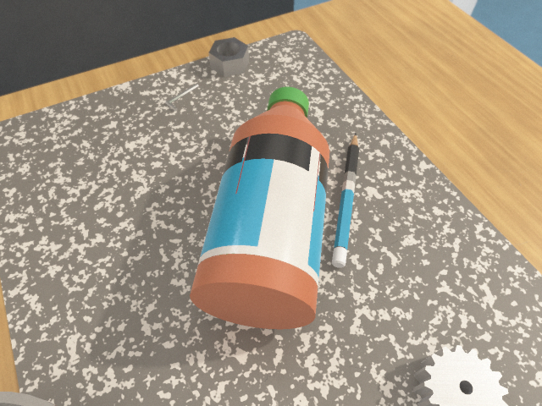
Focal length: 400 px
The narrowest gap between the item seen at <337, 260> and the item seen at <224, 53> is 4.8 in.
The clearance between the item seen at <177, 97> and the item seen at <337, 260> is 5.7 in.
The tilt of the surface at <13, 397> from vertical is 90 deg.
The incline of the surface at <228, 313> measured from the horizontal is 90 deg.
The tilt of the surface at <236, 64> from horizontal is 90 deg.
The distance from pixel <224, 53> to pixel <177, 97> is 2.7 in.
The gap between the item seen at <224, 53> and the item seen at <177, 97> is 1.0 in.
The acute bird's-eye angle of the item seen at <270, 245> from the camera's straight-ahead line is 8 deg.
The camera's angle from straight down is 34 deg.
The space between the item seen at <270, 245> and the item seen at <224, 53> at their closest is 3.1 in.
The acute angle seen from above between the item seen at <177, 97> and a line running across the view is 45 deg.
